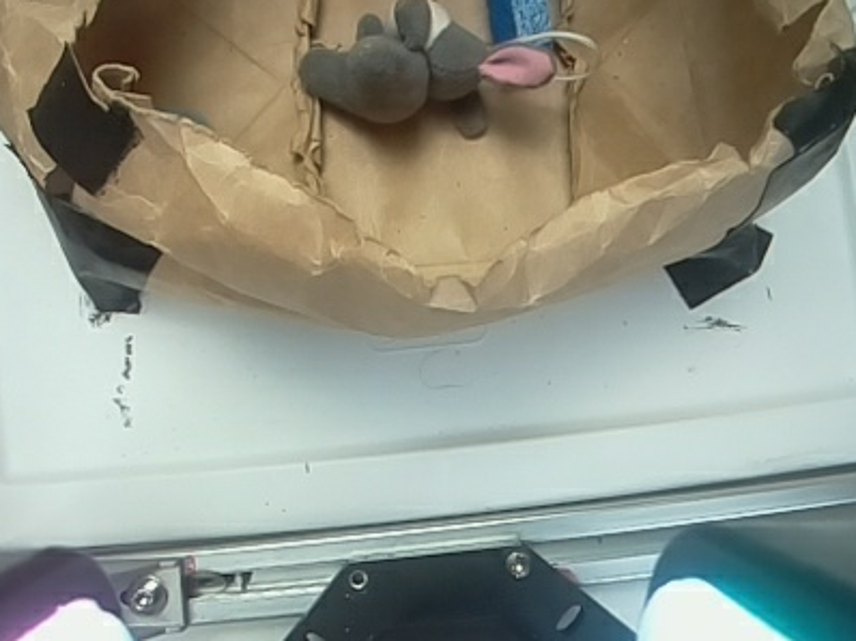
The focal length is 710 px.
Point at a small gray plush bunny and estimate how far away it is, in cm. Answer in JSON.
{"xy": [418, 63], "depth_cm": 24.1}
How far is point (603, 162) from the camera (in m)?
0.268
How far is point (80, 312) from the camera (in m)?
0.281
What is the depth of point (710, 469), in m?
0.270
